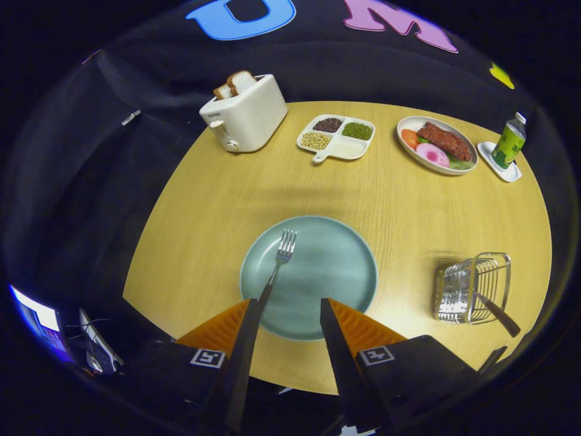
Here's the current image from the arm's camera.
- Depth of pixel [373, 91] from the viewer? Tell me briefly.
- Maybe 46.5 cm.
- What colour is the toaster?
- The toaster is white.
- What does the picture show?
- A gripper reaches over a wooden table set with a plate and fork, a toaster, dishes of food, a bottle and a wire basket, with dark fabric behind.
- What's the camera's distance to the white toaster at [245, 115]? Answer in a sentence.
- The white toaster at [245, 115] sits about 37.1 cm away.
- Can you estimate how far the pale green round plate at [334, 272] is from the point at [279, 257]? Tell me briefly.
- roughly 9.1 cm
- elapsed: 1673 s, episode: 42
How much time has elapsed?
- 1673 seconds have elapsed.
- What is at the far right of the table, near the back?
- A bottle on a small white tray.
